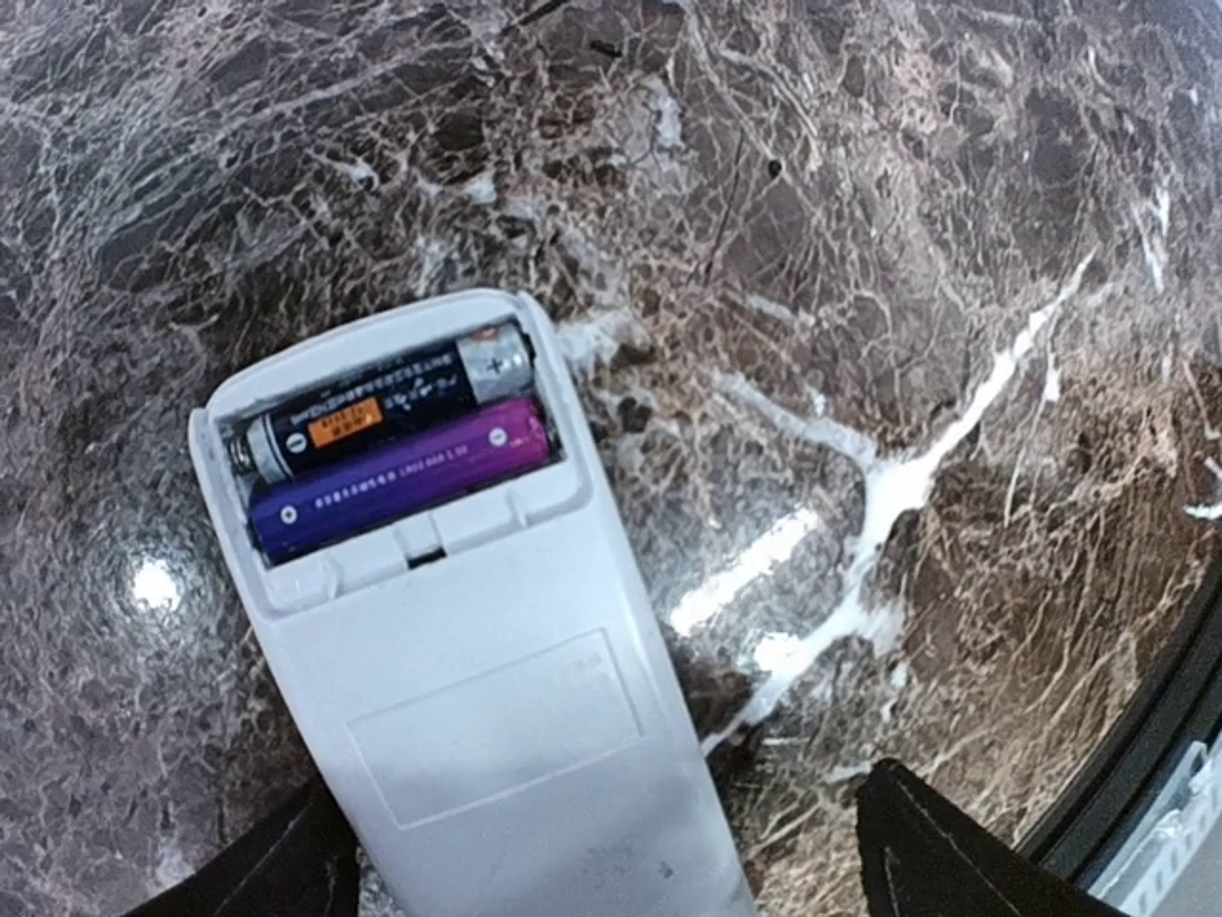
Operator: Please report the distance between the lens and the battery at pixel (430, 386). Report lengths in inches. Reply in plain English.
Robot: The z-distance from the camera to the battery at pixel (430, 386) is 3.5 in.
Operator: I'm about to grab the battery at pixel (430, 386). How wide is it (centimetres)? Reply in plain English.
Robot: The physical width of the battery at pixel (430, 386) comes out to 1.0 cm.
